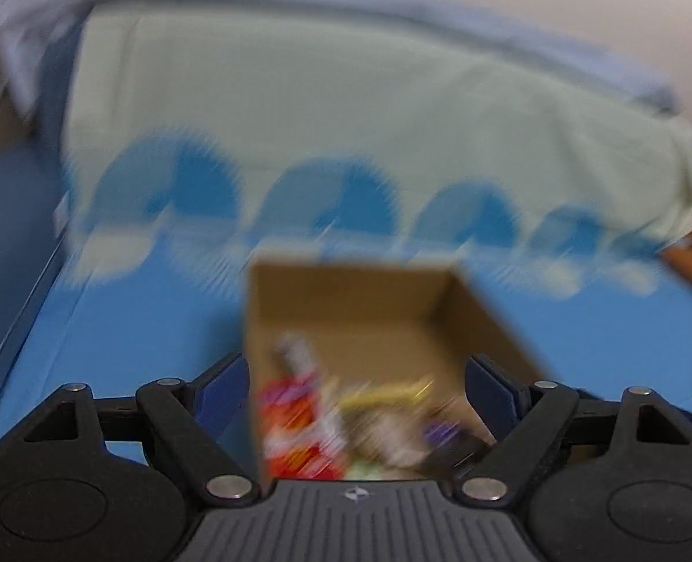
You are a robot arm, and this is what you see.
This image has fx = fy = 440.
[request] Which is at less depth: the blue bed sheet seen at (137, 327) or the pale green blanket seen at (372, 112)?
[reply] the blue bed sheet
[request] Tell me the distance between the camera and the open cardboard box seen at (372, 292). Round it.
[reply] approximately 58 centimeters
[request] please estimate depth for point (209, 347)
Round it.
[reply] approximately 54 centimeters
